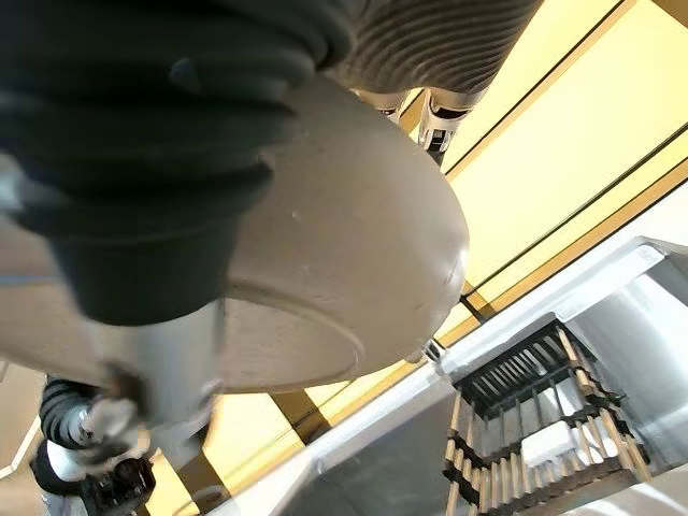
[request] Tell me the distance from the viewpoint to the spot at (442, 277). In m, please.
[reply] 0.119 m.
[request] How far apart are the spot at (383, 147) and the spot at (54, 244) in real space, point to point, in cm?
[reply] 7.7 cm.
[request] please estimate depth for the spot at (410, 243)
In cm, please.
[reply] 10.5 cm.
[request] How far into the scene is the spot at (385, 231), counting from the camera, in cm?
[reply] 10.0 cm.
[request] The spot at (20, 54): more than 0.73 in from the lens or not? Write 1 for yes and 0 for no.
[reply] 1
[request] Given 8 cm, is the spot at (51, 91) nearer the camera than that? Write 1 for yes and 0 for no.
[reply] 1
